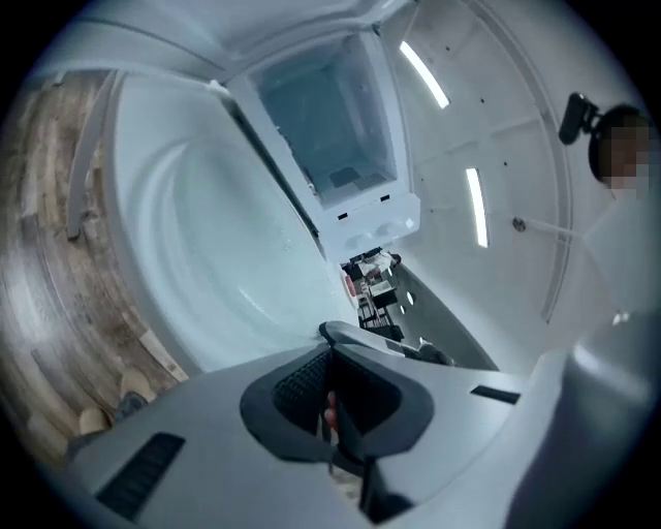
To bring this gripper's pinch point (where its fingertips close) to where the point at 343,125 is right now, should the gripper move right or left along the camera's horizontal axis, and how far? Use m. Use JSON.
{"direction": "right", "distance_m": 0.039}

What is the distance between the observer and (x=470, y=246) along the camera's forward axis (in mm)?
2630

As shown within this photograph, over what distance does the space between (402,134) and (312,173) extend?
1.020 ft

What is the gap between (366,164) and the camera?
1.222ft

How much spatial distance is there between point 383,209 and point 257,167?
0.26m

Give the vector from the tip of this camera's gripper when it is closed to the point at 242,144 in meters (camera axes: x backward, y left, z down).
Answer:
(-0.067, 0.133, -0.236)

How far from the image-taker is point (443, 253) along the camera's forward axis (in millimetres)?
3411

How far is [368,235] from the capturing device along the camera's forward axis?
13.36 inches

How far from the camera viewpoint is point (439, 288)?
281.7cm

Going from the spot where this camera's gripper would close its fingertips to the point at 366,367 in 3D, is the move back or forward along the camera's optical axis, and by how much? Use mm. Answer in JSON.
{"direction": "back", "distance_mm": 38}

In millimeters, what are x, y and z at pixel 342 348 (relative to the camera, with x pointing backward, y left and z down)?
(-95, -10, 53)

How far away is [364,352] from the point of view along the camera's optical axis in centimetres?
8.7

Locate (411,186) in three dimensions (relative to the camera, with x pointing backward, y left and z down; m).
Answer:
(-0.293, -0.184, -0.178)

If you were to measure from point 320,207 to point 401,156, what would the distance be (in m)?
0.19

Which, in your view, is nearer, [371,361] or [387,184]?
[371,361]

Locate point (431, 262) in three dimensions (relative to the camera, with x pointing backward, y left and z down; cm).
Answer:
(-349.5, -260.7, -12.6)

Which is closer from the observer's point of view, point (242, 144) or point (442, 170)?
point (242, 144)

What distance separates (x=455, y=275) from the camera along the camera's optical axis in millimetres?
2726

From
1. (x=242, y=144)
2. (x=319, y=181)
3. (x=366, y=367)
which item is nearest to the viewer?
(x=366, y=367)

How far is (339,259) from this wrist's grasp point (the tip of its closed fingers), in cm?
29.2

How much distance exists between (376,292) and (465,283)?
1838mm

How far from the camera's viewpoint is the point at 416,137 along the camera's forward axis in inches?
108.23

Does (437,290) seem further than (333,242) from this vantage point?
Yes

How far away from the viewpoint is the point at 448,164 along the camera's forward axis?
2.34 m

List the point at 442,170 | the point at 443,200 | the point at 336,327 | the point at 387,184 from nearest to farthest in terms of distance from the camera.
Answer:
the point at 336,327, the point at 387,184, the point at 442,170, the point at 443,200

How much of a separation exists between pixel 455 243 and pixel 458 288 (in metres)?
1.27

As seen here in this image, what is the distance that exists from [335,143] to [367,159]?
0.11 metres
